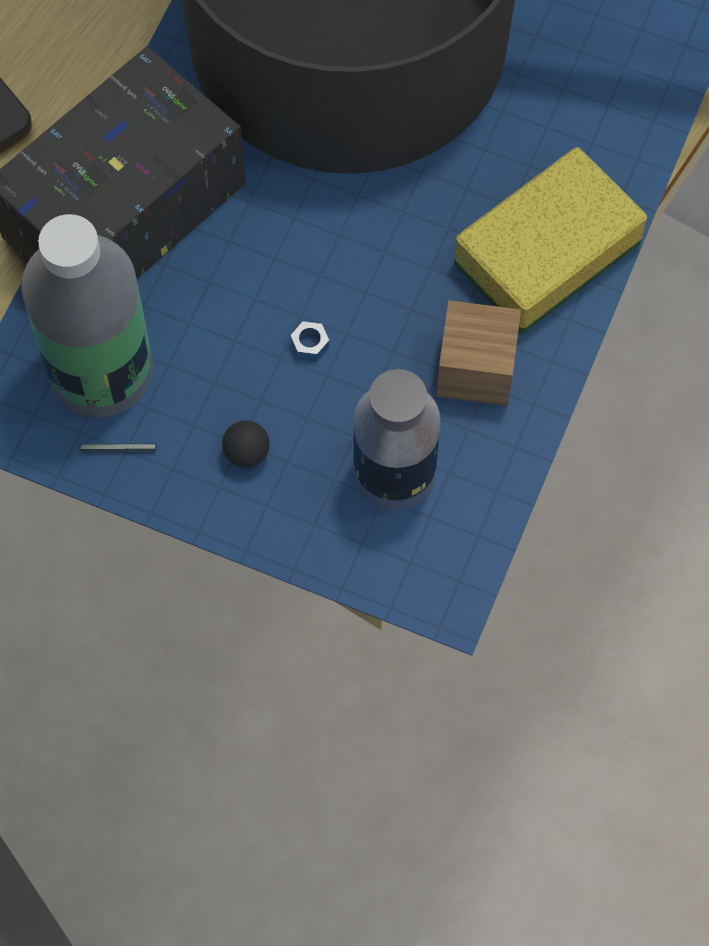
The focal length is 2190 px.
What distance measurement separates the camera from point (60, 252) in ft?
3.635

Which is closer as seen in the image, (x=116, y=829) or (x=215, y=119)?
(x=215, y=119)

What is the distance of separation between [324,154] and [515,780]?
884 mm

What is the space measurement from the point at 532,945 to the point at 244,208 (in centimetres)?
90.8

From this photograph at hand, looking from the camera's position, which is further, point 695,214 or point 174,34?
point 695,214

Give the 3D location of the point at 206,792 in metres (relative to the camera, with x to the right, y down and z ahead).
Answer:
(-0.136, 0.293, 2.009)

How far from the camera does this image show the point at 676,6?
4.421ft

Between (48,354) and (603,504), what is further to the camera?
(603,504)

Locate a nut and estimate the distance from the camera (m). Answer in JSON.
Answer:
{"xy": [309, 351], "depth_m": 1.247}

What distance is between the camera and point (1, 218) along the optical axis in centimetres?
125.4

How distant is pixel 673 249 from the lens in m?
2.223

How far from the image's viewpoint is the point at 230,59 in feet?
4.042

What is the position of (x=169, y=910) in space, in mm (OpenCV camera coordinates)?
(-167, 393, 1968)

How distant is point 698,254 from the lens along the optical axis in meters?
2.221

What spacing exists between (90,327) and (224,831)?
0.945 metres

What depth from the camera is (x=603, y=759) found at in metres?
2.021

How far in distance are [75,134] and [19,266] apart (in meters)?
0.092

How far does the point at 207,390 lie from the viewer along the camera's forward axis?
49.16 inches
